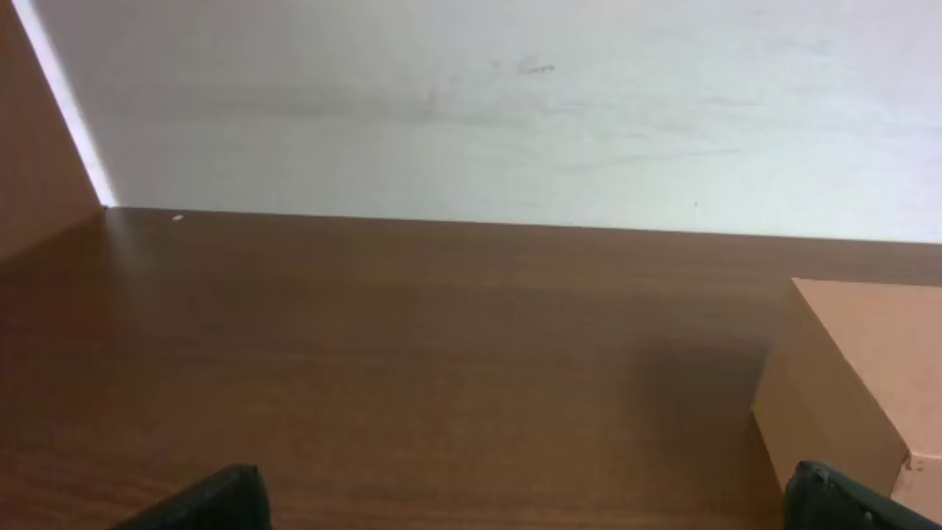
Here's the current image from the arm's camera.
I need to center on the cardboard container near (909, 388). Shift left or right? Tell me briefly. Right.
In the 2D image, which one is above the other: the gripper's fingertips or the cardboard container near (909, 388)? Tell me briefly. The cardboard container near (909, 388) appears above the gripper's fingertips in the 2D image.
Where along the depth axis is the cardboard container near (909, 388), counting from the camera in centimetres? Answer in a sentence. The cardboard container near (909, 388) sits about 20.7 cm away.
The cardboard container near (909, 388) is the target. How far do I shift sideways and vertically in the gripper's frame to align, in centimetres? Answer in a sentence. The sideways and vertical offset from the gripper's axis to the cardboard container near (909, 388) is 14.8 cm to the right and 5.0 cm down.
